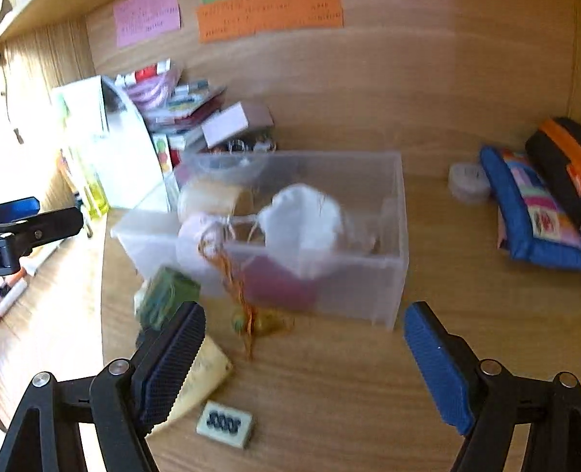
| the spot at (210,364) range from camera (inches) | 7.5 |
| camera depth of the spot at (132,229) (inches) | 10.7 |
| camera proximity the spot at (390,11) vs the blue pouch | blue pouch |
